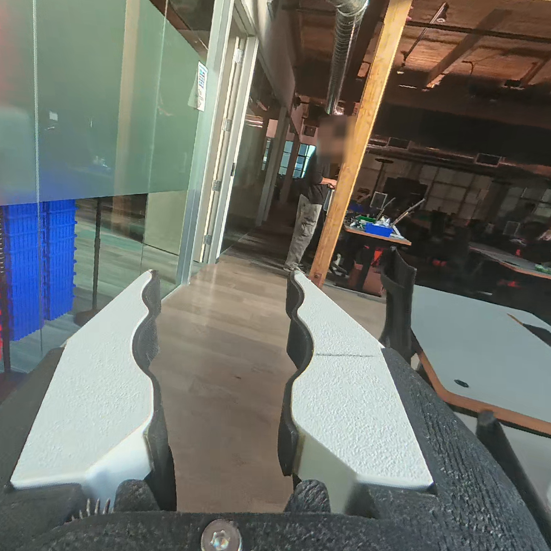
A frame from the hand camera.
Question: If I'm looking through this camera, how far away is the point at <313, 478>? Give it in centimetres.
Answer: 6.9

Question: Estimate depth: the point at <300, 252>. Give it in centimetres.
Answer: 464.5

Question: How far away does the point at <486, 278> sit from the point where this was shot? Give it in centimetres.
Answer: 493.4

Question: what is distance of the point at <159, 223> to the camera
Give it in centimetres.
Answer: 407.8

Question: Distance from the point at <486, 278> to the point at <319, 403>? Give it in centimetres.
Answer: 552.7

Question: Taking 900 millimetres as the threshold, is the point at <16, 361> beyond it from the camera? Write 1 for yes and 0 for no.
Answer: 1

